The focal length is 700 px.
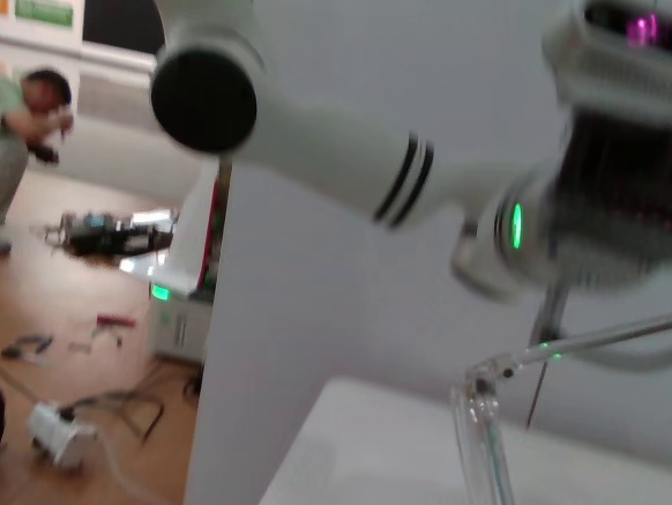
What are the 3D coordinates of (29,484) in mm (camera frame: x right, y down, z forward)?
(-566, 430, 1319)

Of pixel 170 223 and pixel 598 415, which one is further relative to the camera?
pixel 170 223

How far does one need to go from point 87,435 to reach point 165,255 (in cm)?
56.0

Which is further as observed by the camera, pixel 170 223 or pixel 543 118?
pixel 170 223

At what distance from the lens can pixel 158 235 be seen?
2237 millimetres

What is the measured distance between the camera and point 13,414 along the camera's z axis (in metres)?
1.480

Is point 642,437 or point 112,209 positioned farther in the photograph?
point 112,209

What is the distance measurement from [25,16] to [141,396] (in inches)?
120.85

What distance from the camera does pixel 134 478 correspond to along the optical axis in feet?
4.573

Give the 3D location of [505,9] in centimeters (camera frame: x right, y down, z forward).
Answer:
(16.6, -23.8, 68.8)

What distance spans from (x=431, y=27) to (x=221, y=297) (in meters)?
0.368

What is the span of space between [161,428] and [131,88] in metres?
2.347

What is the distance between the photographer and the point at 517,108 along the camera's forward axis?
70.4 centimetres

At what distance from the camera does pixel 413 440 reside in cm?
69.7

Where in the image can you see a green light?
(515, 225)

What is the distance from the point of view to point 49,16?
3.874 metres

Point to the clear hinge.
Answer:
(480,385)

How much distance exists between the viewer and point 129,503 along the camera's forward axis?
4.366 ft

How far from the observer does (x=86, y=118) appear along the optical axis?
3.411m
